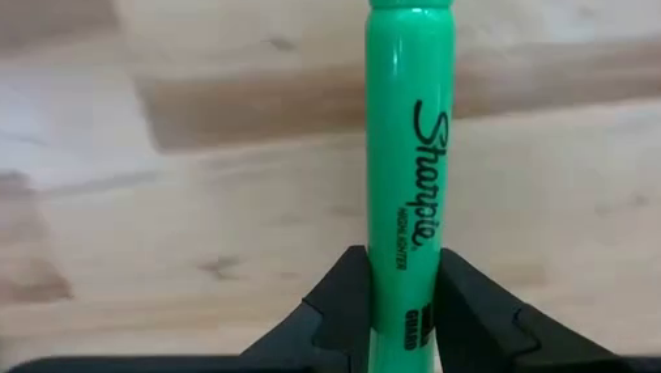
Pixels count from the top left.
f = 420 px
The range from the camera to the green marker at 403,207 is 8.2 cm.
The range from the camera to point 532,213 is 12.9 cm.
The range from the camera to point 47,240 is 13.9 cm.
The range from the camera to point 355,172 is 12.7 cm.
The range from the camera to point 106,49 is 11.9 cm.
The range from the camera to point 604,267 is 13.5 cm.
